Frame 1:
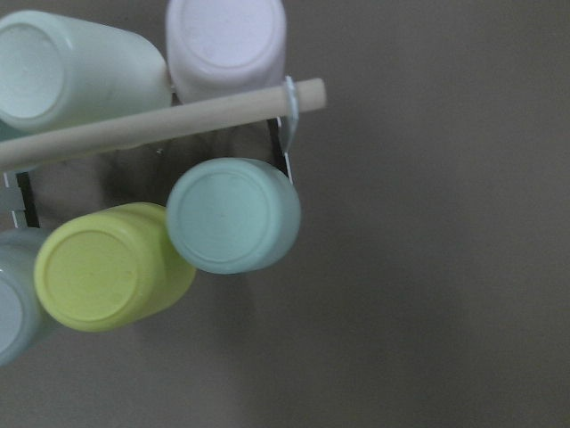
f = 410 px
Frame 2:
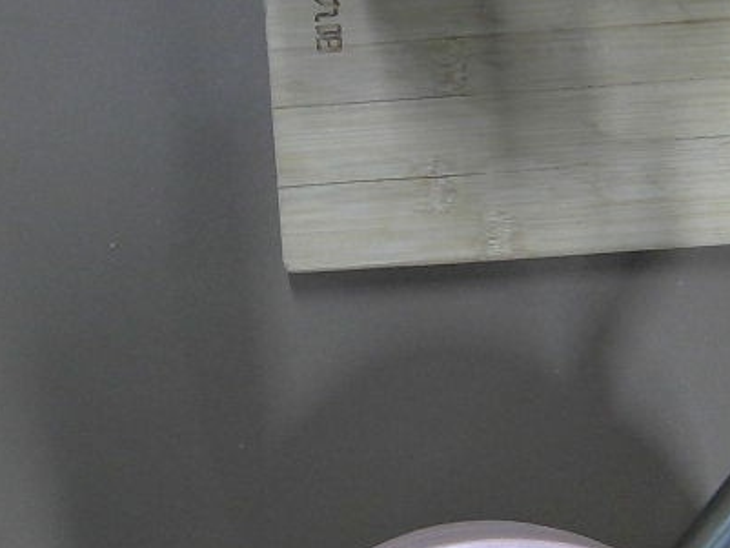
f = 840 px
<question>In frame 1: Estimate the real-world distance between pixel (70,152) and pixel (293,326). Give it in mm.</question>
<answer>The segment joining pixel (70,152) and pixel (293,326) has a length of 204 millimetres.</answer>
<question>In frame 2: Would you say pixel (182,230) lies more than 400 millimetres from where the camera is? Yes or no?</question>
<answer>No.</answer>
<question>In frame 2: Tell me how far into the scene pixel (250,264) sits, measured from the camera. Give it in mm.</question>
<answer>The z-distance from the camera to pixel (250,264) is 345 millimetres.</answer>
